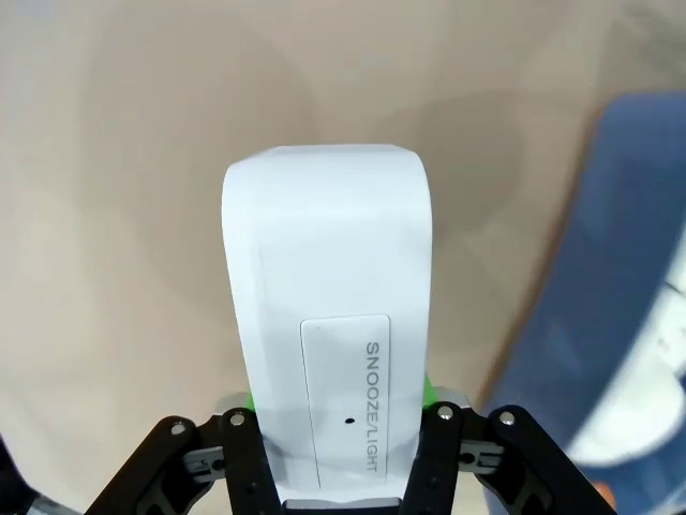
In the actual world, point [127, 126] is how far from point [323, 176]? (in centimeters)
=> 14.7
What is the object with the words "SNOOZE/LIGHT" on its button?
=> An alarm clock
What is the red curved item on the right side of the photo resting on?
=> It's blue, not red; it's on a beige surface.
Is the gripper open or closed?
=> Open, around an object
